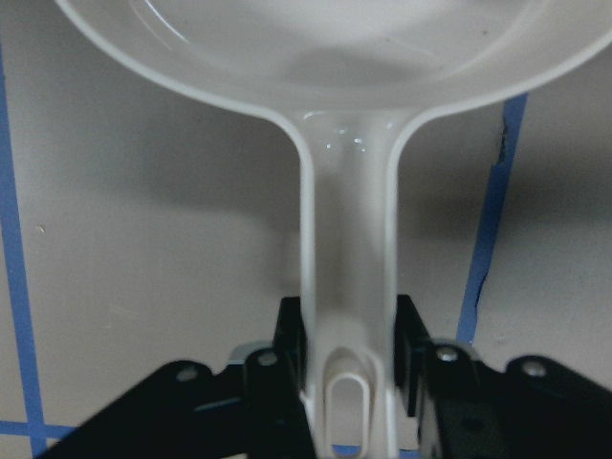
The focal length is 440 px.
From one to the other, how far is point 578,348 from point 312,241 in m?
0.177

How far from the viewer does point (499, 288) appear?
228 mm

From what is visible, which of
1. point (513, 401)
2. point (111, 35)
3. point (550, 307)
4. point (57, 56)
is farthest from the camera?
point (550, 307)

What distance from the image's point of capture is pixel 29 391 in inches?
9.40

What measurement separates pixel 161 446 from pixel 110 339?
16.4 cm

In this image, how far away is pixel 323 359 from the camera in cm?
15.2

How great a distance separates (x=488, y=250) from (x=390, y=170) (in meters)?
0.100

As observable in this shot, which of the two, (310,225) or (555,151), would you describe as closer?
(310,225)

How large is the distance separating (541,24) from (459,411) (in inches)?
5.75

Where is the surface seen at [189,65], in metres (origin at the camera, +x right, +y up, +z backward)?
(-0.047, 0.063, -0.171)

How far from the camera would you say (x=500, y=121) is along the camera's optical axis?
211mm

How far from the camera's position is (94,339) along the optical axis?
0.763 ft

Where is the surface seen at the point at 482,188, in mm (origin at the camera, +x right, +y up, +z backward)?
(84, 19, -217)

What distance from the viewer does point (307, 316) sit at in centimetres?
14.3

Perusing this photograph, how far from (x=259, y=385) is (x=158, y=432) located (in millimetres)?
22

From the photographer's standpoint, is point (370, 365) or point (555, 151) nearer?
point (370, 365)

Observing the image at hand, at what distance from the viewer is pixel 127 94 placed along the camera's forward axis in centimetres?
20.7

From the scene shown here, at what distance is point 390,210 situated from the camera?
152 mm

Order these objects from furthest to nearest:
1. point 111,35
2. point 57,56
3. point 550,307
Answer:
point 550,307
point 57,56
point 111,35

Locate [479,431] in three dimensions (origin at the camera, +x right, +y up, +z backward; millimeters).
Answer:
(31, -38, -81)

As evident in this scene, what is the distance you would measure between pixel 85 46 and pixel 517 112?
0.203 meters

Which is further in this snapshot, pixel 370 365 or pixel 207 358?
pixel 207 358

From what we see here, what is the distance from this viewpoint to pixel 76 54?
203mm
